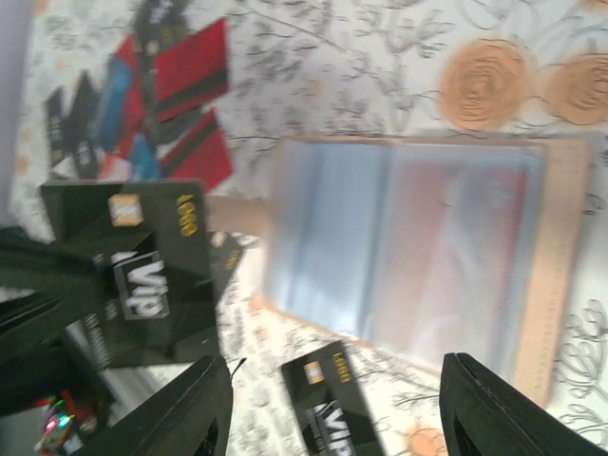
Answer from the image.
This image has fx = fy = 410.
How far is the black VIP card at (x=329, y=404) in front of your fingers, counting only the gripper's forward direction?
8.8 cm.
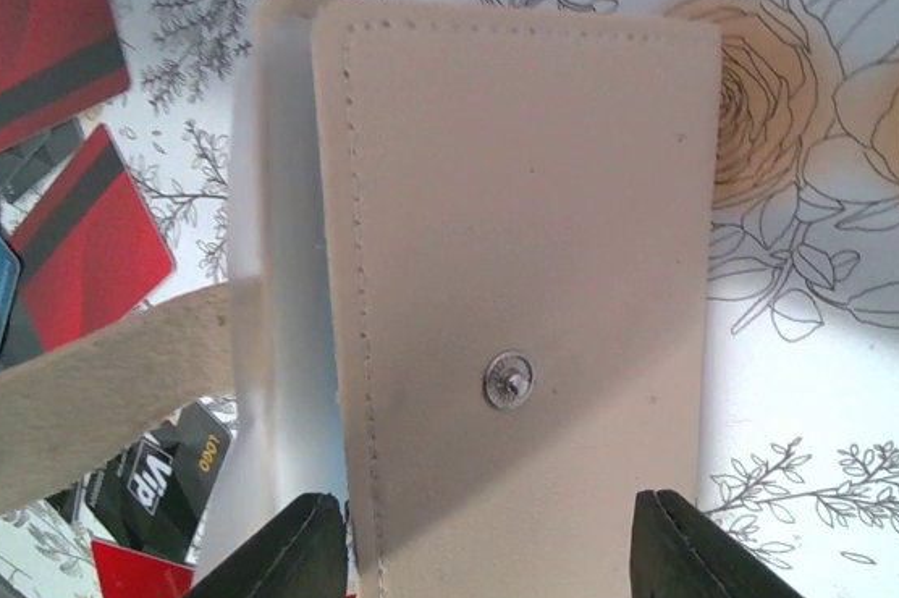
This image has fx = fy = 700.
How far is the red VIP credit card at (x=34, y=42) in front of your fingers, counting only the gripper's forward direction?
16.0 cm.
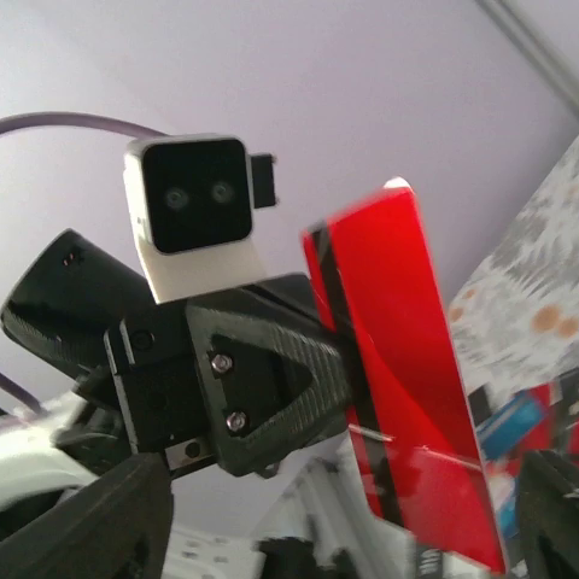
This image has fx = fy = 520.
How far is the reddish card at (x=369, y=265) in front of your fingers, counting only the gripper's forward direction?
4.2 cm.
